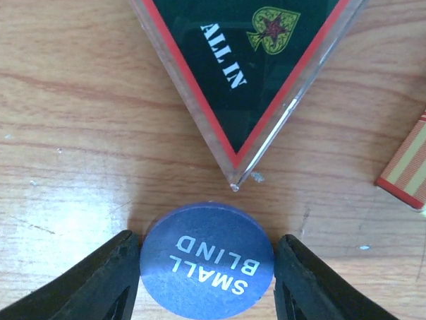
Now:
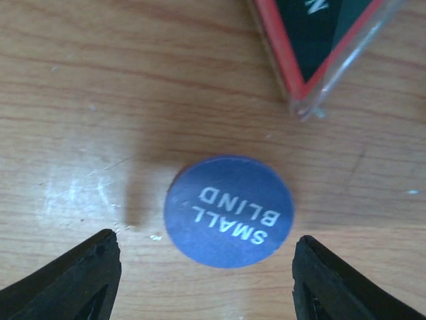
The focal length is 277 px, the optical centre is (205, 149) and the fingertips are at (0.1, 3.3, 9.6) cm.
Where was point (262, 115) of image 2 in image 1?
[201, 182]
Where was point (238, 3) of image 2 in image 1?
[163, 80]
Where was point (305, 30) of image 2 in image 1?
[229, 102]
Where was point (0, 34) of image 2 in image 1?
out of view
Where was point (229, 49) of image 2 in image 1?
[160, 123]
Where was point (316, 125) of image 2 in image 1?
[256, 189]
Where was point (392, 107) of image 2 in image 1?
[329, 167]
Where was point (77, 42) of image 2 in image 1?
[15, 123]
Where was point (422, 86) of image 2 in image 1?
[354, 146]
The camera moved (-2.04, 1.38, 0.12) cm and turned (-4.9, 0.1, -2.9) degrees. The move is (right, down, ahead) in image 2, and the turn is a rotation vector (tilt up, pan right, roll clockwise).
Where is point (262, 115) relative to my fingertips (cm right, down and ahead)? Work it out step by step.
Same point in image 1: (201, 182)
Lens distortion: small
Without the rotation = (201, 182) rotated by (4.9, -0.1, 2.9) degrees = (199, 158)
Disparity in x = 199 − 262 = -63 px
Pixels from centre = 199 − 205 = -6 px
Depth = (focal length × move right − pixels from centre × move ahead) ÷ disparity = (277 × (-2.04) − (-6) × 0.12) ÷ (-63) = (-565.08 − (-0.72)) ÷ (-63) = -564.36 ÷ (-63) = 9.0 cm
Right of the camera = (x − centre x) × depth ÷ focal length = (262 − 205) × 9.0 ÷ 277 = 1.9 cm
Down from the camera = (y − centre y) × depth ÷ focal length = (115 − 149) × 9.0 ÷ 277 = -1.1 cm
Offset = (right, down, depth) − fingertips = (1.9, -1.1, 9.0) − (0.1, 3.3, 9.6) = (1.8, -4.4, -0.6) cm
Between the fingers? no
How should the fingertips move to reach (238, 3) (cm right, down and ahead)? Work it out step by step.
Same point in image 1: (163, 80)
Lens distortion: small
Without the rotation = (163, 80) rotated by (4.9, -0.1, 2.9) degrees = (166, 52)
Disparity in x = 166 − 238 = -72 px
Pixels from centre = 166 − 205 = -39 px
Depth = (focal length × move right − pixels from centre × move ahead) ÷ disparity = (277 × (-2.04) − (-39) × 0.12) ÷ (-72) = (-565.08 − (-4.68)) ÷ (-72) = -560.4 ÷ (-72) = 7.8 cm
Right of the camera = (x − centre x) × depth ÷ focal length = (238 − 205) × 7.8 ÷ 277 = 0.9 cm
Down from the camera = (y − centre y) × depth ÷ focal length = (3 − 149) × 7.8 ÷ 277 = -4.1 cm
Offset = (right, down, depth) − fingertips = (0.9, -4.1, 7.8) − (0.1, 3.3, 9.6) = (0.8, -7.4, -1.8) cm
Between the fingers? no
